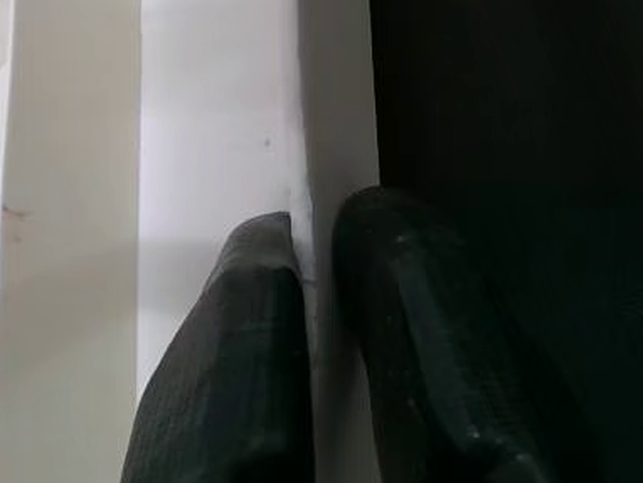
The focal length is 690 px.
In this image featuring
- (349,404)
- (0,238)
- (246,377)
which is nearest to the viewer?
(246,377)

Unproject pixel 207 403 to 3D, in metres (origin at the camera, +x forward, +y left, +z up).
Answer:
(0.062, 0.010, -0.014)

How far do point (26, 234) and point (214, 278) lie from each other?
65 mm

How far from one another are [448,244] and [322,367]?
2.3cm

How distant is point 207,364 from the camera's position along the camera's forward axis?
0.214ft

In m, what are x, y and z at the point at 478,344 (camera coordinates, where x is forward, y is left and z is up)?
(0.063, -0.014, -0.009)

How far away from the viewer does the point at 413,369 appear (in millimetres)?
65

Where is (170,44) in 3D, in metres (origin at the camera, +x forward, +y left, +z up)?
(0.153, 0.035, 0.045)

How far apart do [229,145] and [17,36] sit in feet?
0.159

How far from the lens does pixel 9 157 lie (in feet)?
0.419

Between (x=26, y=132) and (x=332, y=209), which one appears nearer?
(x=332, y=209)

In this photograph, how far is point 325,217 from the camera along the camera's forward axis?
0.292ft

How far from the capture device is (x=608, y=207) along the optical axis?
0.370ft

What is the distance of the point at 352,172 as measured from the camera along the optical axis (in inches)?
3.86

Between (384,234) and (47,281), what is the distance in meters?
0.079

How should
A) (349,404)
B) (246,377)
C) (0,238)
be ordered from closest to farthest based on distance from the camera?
(246,377) → (349,404) → (0,238)

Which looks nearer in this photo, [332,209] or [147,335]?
[332,209]

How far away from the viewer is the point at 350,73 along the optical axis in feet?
0.340

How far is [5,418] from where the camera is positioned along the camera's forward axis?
0.116 meters

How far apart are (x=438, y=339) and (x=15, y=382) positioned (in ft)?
0.282

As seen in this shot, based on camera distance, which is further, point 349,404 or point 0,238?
point 0,238

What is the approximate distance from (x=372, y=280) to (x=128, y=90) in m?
0.099

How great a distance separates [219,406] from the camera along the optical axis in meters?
0.061
